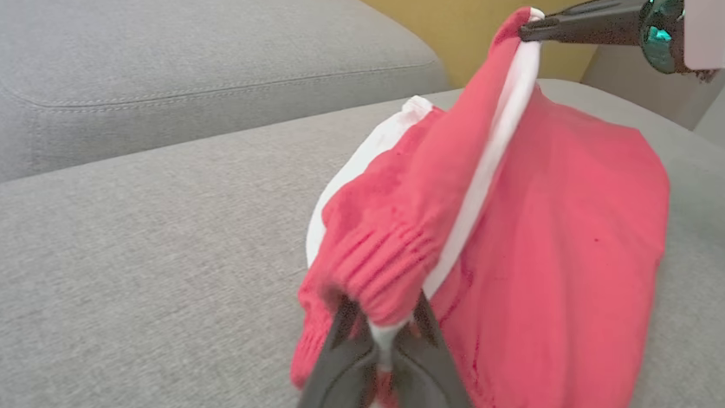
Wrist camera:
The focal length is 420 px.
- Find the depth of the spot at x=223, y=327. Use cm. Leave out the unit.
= 16.0
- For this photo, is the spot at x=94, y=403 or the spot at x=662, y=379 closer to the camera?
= spot at x=94, y=403
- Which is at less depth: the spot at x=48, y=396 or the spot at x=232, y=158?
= spot at x=48, y=396
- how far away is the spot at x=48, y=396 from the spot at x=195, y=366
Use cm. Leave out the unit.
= 4.5
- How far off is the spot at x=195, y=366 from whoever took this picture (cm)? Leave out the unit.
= 14.5
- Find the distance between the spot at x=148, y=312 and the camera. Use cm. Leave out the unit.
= 16.2
